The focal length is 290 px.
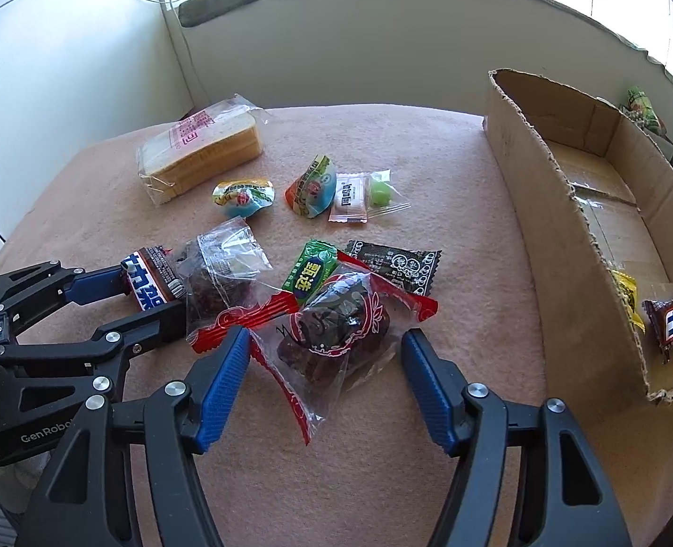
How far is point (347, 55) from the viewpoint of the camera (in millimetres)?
505

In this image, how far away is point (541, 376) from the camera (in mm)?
105

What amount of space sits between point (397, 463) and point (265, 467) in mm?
52

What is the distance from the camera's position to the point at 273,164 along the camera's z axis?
21.4 cm

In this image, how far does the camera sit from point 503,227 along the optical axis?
0.157m

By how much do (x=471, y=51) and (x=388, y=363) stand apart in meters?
0.657

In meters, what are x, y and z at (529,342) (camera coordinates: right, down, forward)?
(0.094, 0.034, 0.116)

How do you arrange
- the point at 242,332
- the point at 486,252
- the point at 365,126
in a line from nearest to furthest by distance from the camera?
1. the point at 242,332
2. the point at 486,252
3. the point at 365,126

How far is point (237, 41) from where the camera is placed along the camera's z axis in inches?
19.30

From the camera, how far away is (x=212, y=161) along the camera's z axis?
20.1 centimetres

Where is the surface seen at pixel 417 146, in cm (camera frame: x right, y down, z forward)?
(6.5, -9.9, 20.9)

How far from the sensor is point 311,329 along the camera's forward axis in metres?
0.106

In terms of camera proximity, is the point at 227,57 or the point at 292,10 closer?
the point at 292,10

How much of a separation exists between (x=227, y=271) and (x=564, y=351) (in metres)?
0.151

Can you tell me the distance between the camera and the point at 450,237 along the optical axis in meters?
0.157

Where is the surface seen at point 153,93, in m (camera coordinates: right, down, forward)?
(-0.447, -0.439, 0.506)

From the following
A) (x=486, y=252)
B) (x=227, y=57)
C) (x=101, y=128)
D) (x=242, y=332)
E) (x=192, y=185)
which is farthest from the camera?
(x=227, y=57)

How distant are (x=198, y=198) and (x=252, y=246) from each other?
0.104 metres

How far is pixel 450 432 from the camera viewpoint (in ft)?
0.216

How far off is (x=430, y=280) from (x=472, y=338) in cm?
3.4

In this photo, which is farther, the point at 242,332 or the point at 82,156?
the point at 82,156

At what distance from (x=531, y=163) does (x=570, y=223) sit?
0.165ft
